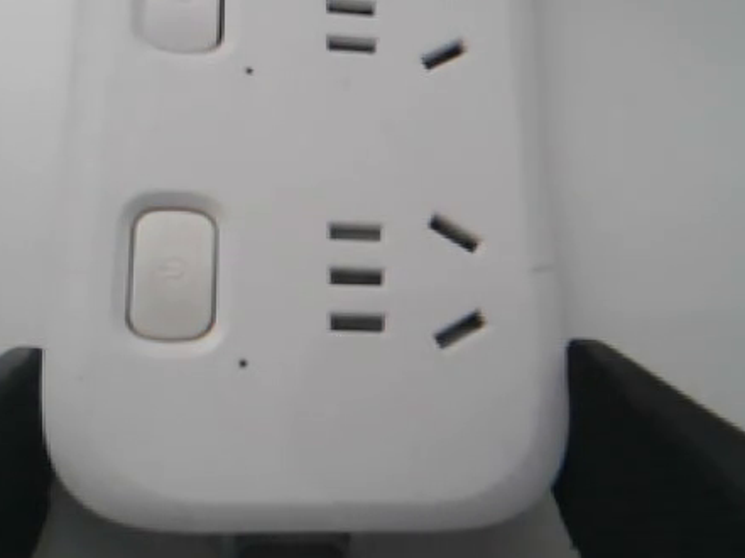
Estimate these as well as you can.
[request] Q: in the end effector's frame, how should the end effector translate to align with the power strip seen at x=304, y=340? [cm] Leave out the unit. Positive means left and up.
[reply] (+0.0, +1.9)
[request] What's the depth of the power strip seen at x=304, y=340 in this frame? [cm] Leave out the unit.
[reply] 10.7
